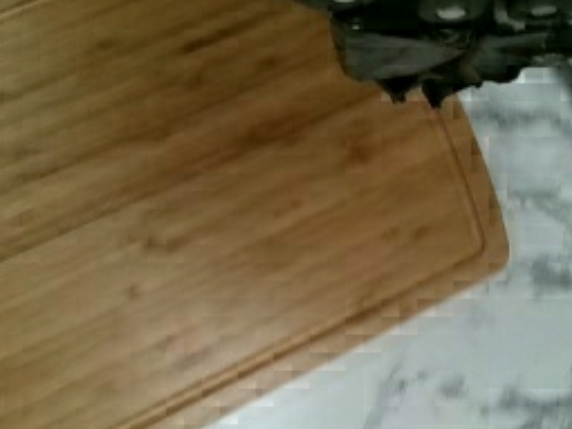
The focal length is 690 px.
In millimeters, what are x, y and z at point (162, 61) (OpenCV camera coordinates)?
(-78, -96, 437)

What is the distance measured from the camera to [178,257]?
1.366 feet

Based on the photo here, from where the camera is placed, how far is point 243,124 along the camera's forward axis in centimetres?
43.5

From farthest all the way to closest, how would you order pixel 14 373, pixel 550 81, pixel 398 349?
pixel 550 81 > pixel 398 349 > pixel 14 373

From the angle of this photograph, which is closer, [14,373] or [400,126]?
[14,373]

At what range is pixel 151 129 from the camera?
0.428 meters

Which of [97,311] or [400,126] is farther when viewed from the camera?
[400,126]

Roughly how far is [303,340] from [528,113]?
0.222 meters

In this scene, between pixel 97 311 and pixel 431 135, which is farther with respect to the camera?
pixel 431 135

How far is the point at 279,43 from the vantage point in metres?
0.448

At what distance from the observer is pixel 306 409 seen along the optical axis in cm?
42.2

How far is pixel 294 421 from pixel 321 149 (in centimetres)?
16.9

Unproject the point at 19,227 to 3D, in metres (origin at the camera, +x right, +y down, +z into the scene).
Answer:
(-0.157, 0.008, 0.410)

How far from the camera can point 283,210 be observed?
429 mm

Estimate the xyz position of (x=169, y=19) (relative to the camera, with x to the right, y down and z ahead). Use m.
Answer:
(-0.074, -0.124, 0.443)

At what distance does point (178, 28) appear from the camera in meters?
0.442

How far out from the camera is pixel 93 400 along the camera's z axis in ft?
1.308

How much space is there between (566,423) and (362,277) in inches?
6.37

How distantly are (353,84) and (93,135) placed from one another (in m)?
0.167

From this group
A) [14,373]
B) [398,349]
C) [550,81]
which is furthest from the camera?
[550,81]

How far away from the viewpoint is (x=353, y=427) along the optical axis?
0.424 meters

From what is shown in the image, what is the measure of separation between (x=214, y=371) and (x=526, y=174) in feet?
0.804

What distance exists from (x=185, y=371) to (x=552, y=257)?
0.823 feet
